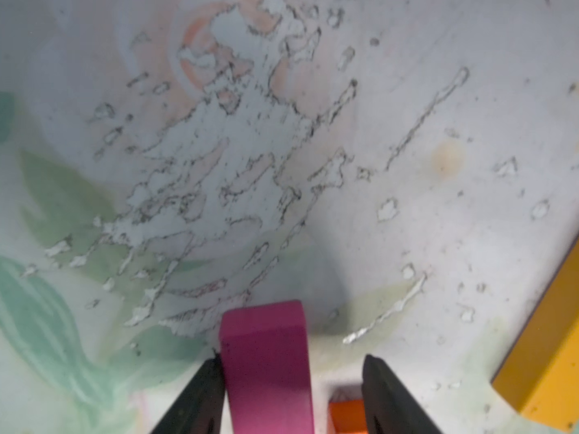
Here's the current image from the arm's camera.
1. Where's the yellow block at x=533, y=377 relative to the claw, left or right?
right
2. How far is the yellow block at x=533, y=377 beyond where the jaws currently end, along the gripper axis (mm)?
5
